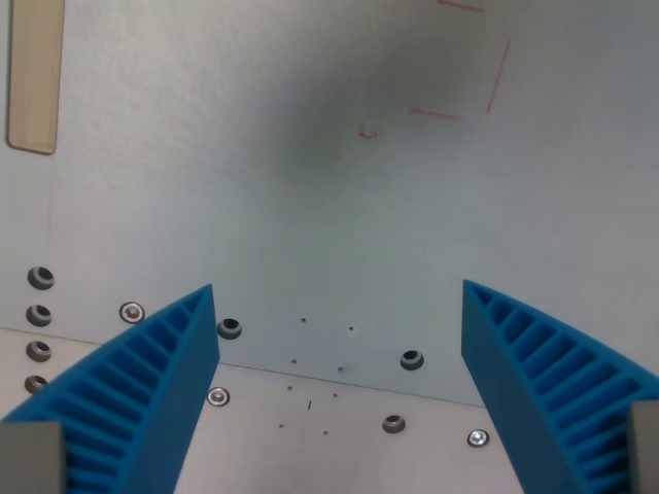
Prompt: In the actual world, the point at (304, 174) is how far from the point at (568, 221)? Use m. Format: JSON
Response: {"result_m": 0.201}

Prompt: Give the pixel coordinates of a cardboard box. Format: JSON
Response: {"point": null}

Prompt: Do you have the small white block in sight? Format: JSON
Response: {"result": false}

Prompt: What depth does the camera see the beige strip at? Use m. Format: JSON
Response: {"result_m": 0.410}

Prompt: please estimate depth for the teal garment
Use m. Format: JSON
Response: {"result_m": null}

